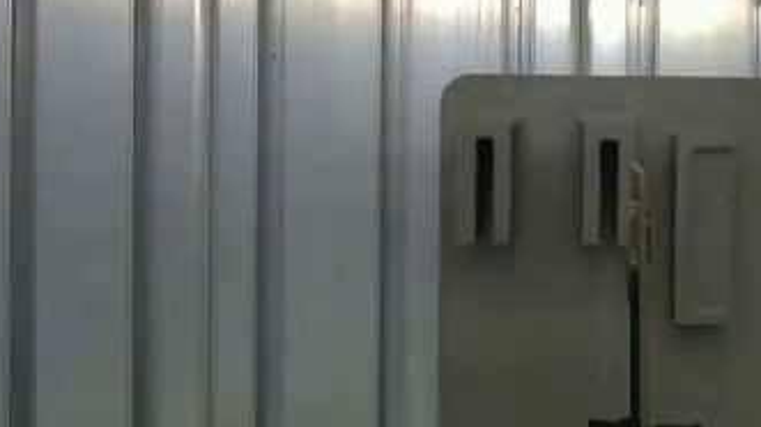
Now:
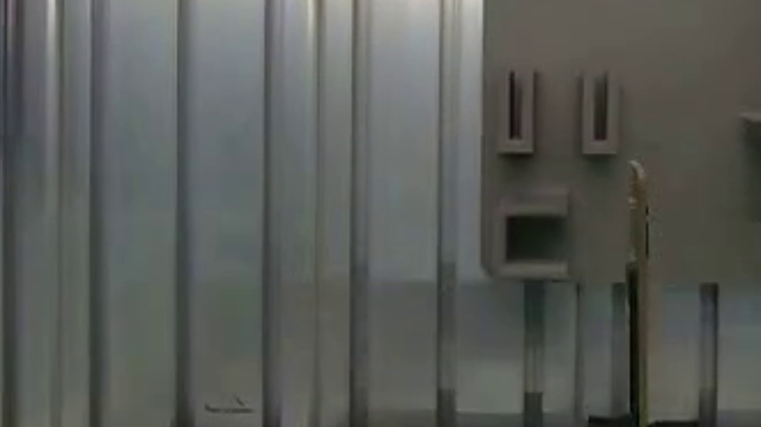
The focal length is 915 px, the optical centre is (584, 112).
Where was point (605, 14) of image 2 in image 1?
[610, 390]
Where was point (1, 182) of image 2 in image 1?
out of view
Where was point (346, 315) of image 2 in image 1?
out of view
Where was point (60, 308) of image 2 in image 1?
out of view
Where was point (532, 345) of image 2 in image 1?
out of view
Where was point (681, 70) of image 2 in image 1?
out of view
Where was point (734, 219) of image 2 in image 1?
out of view
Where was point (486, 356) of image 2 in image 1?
out of view
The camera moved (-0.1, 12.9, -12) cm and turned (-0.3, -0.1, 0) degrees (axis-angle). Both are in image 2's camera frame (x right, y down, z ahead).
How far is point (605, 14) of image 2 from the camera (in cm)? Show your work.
In image 1: (610, 390)
Lens distortion: small
Corrected for the turn = (610, 390) rotated by (0.3, 0.1, 0) degrees = (612, 385)
Disparity in y = 385 - 14 = 371 px
Pixels from centre = 385 - 112 = 273 px
Depth = (focal length * move down - pixels from centre * move ahead) / disparity = (915 * 12.9 - 273 * (-12)) / 371 = (11803.5 - (-3276)) / 371 = 15079.5 / 371 = 40.6 cm
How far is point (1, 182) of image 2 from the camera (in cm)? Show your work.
In image 1: out of view, so can't triangulate
Depth by eye ~ 40.9 cm
